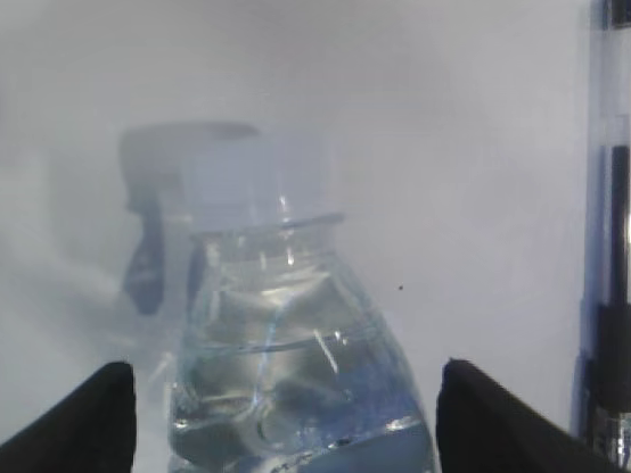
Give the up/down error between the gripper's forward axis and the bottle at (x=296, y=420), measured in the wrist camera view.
down: 17 mm
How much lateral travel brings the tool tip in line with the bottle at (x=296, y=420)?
right: 3 mm
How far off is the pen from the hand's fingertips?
~92 mm
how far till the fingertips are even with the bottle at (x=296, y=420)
~15 mm
